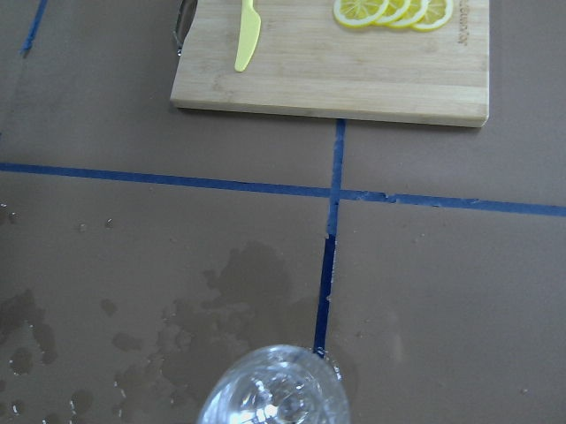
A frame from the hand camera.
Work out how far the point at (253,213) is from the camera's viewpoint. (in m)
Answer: The depth is 0.42 metres.
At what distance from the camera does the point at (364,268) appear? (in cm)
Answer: 39 centimetres or so.
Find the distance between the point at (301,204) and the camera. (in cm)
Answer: Roughly 41 centimetres.
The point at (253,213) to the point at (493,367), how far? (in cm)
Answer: Just about 26 centimetres.
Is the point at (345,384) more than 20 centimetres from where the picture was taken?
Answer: Yes.
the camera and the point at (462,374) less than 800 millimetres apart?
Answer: Yes.
